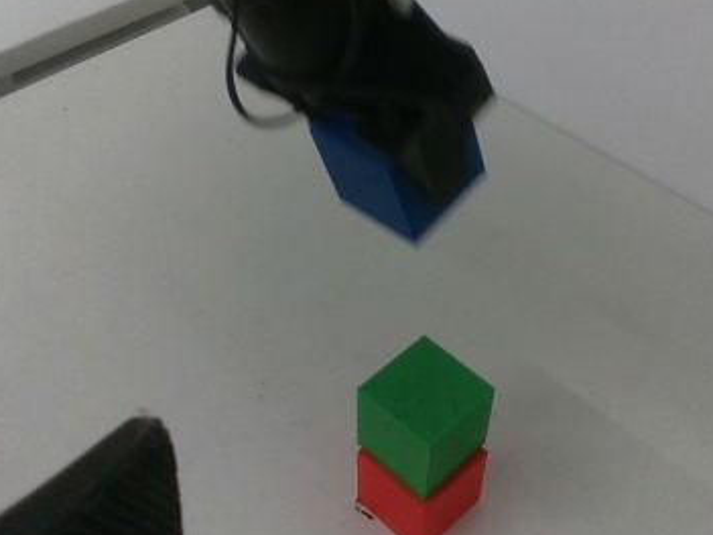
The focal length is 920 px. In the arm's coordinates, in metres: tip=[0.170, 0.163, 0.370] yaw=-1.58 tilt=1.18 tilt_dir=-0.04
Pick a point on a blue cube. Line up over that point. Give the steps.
Blue cube: at (395, 173)
Spot straight below the gripper: below the picture
Error right in the picture ≈ -0.006 m
Error up in the picture ≈ 0.210 m
Picture right, in the arm's axes = (cos(yaw), sin(yaw)) = (cos(-1.58), sin(-1.58)) = (-0.009, -1.000)
Picture up, in the arm's axes = (-sin(yaw), cos(yaw)) = (1.000, -0.009)
Move = error right * picture right + error up * picture up = -0.006 * (-0.009, -1.000) + 0.210 * (1.000, -0.009) = (0.210, 0.004) m
New position = tip + move = (0.170, 0.163) + (0.210, 0.004) = (0.380, 0.167) m
Length of the move = sqrt(0.210^2 + 0.004^2) = 0.210 m
Lined up before moving (within 0.02 m)? 0.210 >= 0.02, so no
